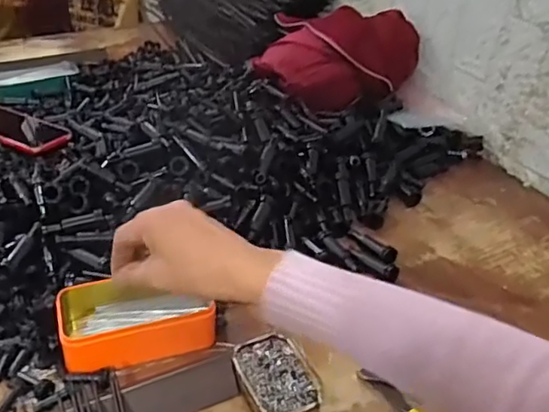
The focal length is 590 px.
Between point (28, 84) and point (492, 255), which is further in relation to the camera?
point (28, 84)

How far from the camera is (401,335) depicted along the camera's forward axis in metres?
0.381

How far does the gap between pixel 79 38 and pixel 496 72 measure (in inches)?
31.71

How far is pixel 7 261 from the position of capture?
588 mm

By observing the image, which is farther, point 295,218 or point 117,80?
point 117,80

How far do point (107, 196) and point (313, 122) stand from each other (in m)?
0.312

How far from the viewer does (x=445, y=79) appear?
2.896 feet

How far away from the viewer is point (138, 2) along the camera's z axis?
73.42 inches

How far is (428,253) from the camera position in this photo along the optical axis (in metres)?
0.680

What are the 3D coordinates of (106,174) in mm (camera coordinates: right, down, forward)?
(-194, -37, 672)

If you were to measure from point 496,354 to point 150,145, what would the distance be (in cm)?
47.7

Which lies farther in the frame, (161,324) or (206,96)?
(206,96)

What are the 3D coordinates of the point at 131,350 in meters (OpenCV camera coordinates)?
(-0.135, 0.136, 0.547)

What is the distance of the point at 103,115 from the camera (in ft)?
2.736

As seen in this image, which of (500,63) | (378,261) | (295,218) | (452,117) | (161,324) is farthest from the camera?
(452,117)

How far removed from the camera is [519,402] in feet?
1.143

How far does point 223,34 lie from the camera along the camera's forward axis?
109.1 cm

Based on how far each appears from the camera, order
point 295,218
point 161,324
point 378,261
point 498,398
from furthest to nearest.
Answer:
1. point 295,218
2. point 378,261
3. point 161,324
4. point 498,398

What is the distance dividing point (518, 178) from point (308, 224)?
31.7 centimetres

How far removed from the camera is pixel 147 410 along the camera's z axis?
0.501 m

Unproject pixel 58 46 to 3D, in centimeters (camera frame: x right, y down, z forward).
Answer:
(-42.2, -31.2, 113.0)

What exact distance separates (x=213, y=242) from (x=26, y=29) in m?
1.097

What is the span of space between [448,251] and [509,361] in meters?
0.357
